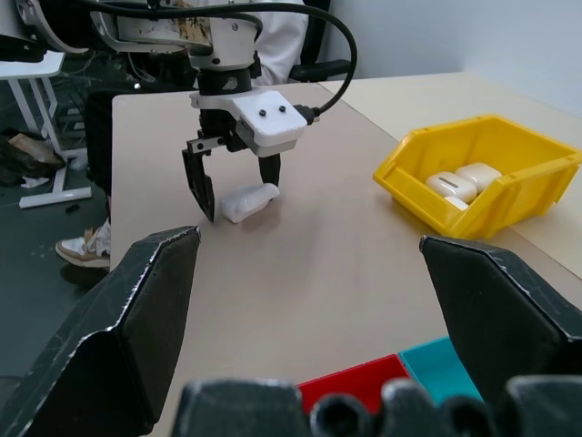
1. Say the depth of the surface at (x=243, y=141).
About 329 millimetres.
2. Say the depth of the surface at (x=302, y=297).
About 291 millimetres.
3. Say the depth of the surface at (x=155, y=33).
About 262 millimetres.
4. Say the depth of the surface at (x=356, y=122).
About 587 millimetres.
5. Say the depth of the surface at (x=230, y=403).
About 46 millimetres.
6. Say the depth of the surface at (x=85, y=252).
About 1214 millimetres.
